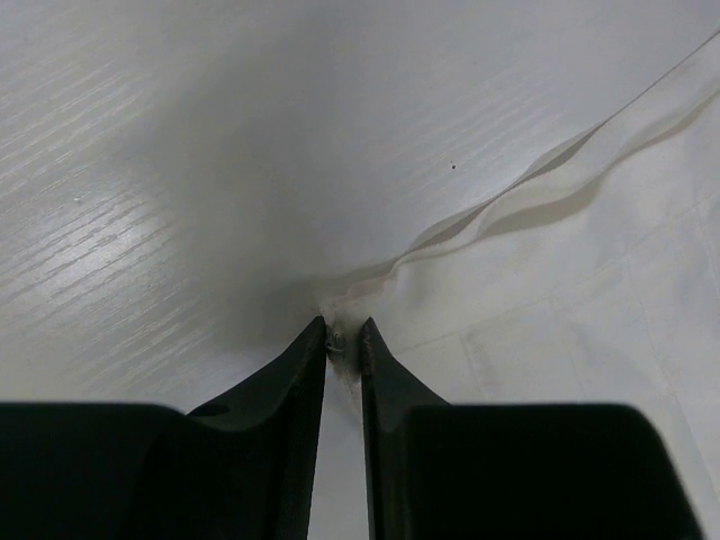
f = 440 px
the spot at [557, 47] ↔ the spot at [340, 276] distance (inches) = 4.1
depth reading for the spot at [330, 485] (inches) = 6.9
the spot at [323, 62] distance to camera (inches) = 5.0
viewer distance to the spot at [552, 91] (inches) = 5.8
